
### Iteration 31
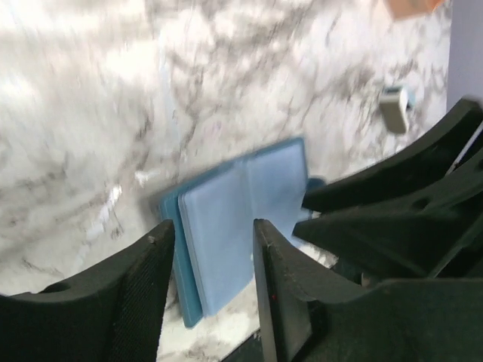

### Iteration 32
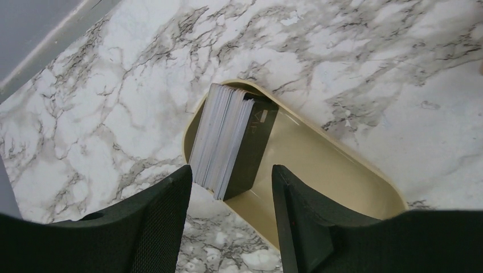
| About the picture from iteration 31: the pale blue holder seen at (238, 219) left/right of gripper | Right. |
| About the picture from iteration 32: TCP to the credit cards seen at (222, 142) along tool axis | 4.3 cm. |
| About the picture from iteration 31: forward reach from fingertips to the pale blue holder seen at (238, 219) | 5.8 cm. |
